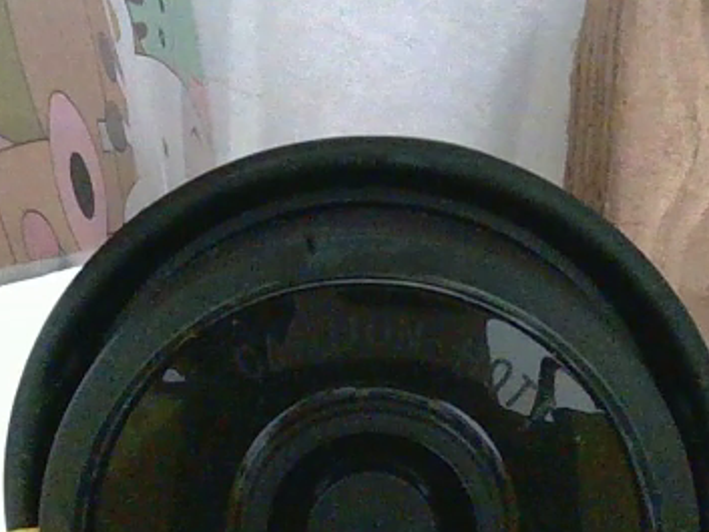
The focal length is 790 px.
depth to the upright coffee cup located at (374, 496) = 79 millimeters
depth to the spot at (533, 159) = 198 millimeters
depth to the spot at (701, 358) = 89 millimeters
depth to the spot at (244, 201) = 90 millimeters
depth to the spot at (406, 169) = 88 millimeters
